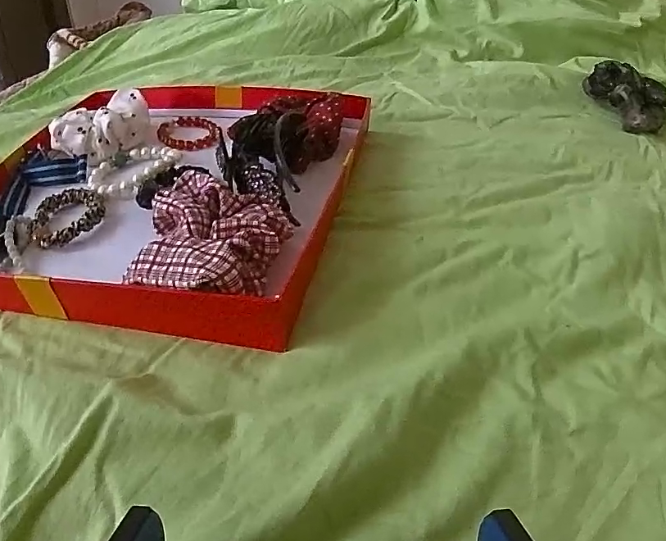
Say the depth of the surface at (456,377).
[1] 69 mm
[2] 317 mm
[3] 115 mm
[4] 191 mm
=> [4]
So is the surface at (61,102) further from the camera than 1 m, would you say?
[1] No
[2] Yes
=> [1]
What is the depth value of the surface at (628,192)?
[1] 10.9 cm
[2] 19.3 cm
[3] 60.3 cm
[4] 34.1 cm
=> [4]
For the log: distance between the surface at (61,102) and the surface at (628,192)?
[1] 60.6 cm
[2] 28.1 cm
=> [1]
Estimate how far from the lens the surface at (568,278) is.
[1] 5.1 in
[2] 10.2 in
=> [2]
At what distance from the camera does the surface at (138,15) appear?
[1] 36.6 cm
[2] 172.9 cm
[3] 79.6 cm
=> [3]
